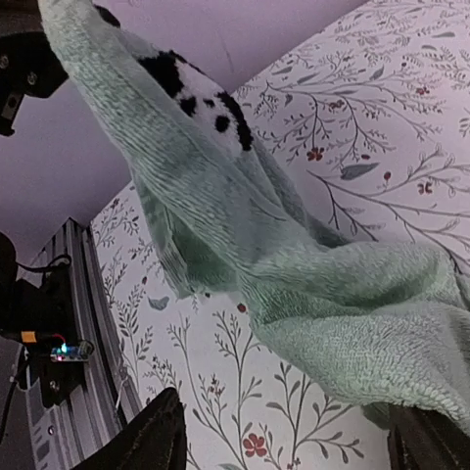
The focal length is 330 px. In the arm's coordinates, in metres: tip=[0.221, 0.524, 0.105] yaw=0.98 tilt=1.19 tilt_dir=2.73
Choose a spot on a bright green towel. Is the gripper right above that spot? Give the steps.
Bright green towel: pixel (336, 299)
Going straight down, the gripper lands at: (355, 428)
Offset right in the image ≈ 0.008 m (measured parallel to the ground, though from here the point appears left of the landing spot)
Offset up in the image ≈ 0.056 m
Image right, in the arm's axes = (cos(yaw), sin(yaw)) = (cos(0.98), sin(0.98)) = (0.557, 0.830)
Image up, in the arm's axes = (-sin(yaw), cos(yaw)) = (-0.830, 0.557)
Move = offset right × image right + offset up × image up = 0.008 × (0.557, 0.830) + 0.056 × (-0.830, 0.557) = (-0.042, 0.038) m
Target = tip + move = (0.221, 0.524) + (-0.042, 0.038) = (0.179, 0.562) m
Length of the move = √((-0.042)² + 0.038²) = 0.057 m
Lined up (within 0.02 m)? 0.057 ≥ 0.02, so no
